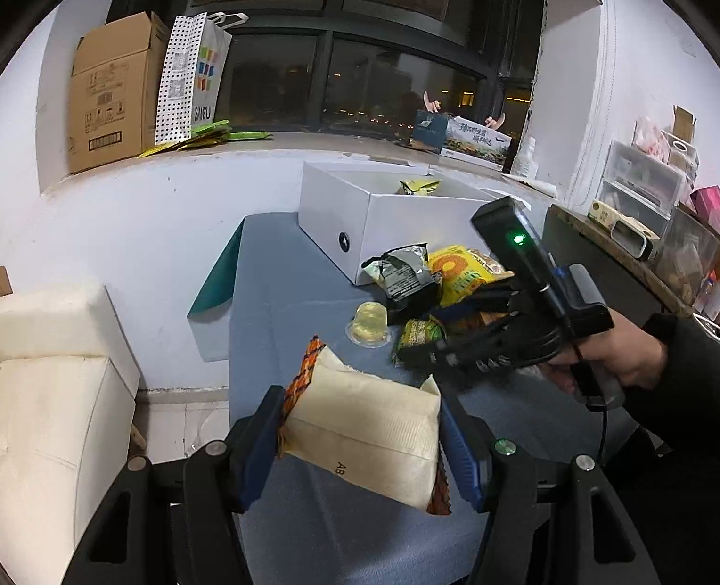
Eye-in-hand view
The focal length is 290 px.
<question>How far off is point (x=436, y=248) from point (x=184, y=382) in millimetres? Roughly is fine. Just the number.</question>
<answer>790</answer>
<question>Q: distance between point (x=323, y=103) and point (x=232, y=157) in millimetres? Roughly is fine. Just the number.</question>
<answer>631</answer>
<question>Is it the case that point (x=232, y=157) is closer to the camera than point (x=184, y=382)? Write 1 for yes and 0 for no.</question>
<answer>1</answer>
